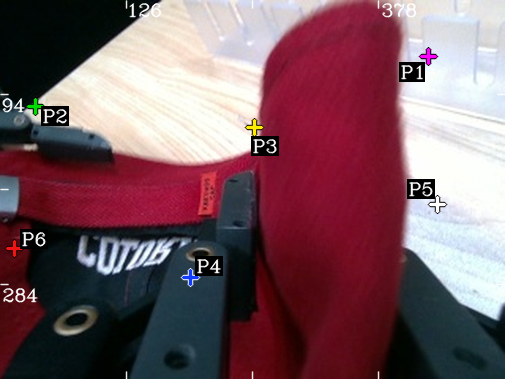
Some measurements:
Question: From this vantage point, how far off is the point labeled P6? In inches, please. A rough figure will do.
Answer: 7

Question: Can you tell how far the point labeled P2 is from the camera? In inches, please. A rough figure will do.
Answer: 18

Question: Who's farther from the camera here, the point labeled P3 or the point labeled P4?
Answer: point labeled P3

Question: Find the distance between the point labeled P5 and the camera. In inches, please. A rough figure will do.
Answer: 8

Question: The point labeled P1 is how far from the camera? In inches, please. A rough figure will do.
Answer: 8

